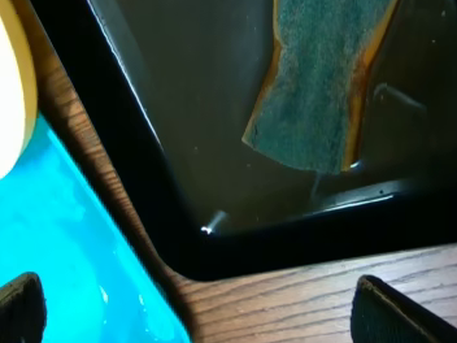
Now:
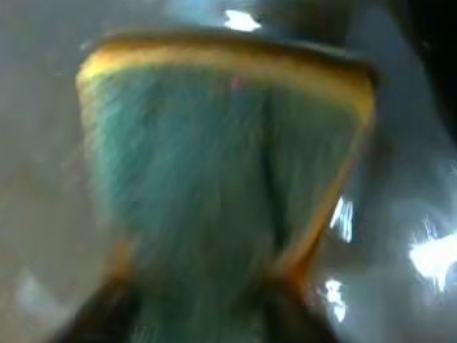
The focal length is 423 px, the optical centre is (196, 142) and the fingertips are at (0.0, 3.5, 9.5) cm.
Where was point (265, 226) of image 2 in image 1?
[350, 30]
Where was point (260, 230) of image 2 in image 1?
[348, 32]
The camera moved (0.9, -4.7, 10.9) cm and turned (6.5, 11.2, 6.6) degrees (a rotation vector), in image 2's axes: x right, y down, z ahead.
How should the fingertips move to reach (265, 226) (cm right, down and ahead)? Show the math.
Same point in image 1: (350, 30)
Lens distortion: small
Without the rotation = (350, 30) rotated by (-6.5, -11.2, -6.6) degrees = (249, 73)
Parallax in y = 73 - 226 = -153 px
Pixels from centre = 73 - 142 = -69 px
Depth = (focal length · move down - pixels from centre · move ahead) / parallax = (423 · (-4.7) - (-69) · 10.9) / (-153) = (-1988.1 - (-752.1)) / (-153) = -1236 / (-153) = 8.1 cm
Right of the camera = (x - centre x) · depth / focal length = (265 - 196) · 8.1 / 423 = 1.3 cm
Down from the camera = (y - centre y) · depth / focal length = (226 - 142) · 8.1 / 423 = 1.6 cm
From the fingertips = (right, down, depth) - fingertips = (1.3, 1.6, 8.1) - (0.0, 3.5, 9.5) = (1.3, -1.9, -1.4) cm
Between the fingers? no
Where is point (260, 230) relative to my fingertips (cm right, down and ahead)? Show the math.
Same point in image 1: (348, 32)
Lens distortion: small
Without the rotation = (348, 32) rotated by (-6.5, -11.2, -6.6) degrees = (248, 75)
Parallax in y = 75 - 230 = -155 px
Pixels from centre = 75 - 142 = -67 px
Depth = (focal length · move down - pixels from centre · move ahead) / parallax = (423 · (-4.7) - (-67) · 10.9) / (-155) = (-1988.1 - (-730.3)) / (-155) = -1257.8 / (-155) = 8.1 cm
Right of the camera = (x - centre x) · depth / focal length = (260 - 196) · 8.1 / 423 = 1.2 cm
Down from the camera = (y - centre y) · depth / focal length = (230 - 142) · 8.1 / 423 = 1.7 cm
From the fingertips = (right, down, depth) - fingertips = (1.2, 1.7, 8.1) - (0.0, 3.5, 9.5) = (1.2, -1.8, -1.4) cm
Between the fingers? no
